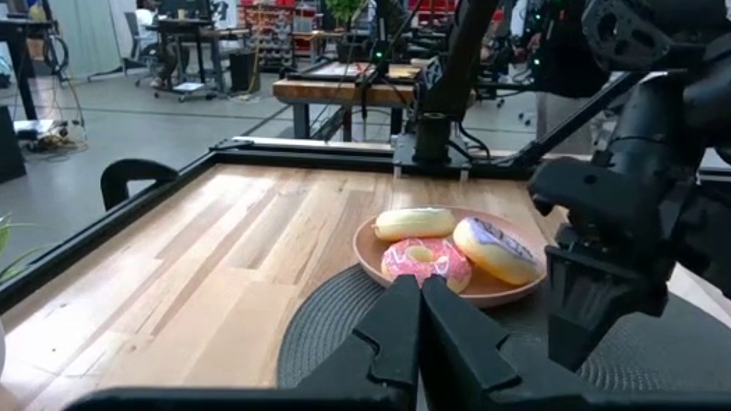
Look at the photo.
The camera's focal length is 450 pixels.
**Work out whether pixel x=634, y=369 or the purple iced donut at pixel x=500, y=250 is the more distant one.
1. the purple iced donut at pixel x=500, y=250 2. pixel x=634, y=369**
1.

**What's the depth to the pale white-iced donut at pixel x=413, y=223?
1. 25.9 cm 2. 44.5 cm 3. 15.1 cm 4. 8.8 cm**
2.

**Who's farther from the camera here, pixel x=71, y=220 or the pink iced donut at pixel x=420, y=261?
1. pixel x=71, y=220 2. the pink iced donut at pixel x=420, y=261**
1.

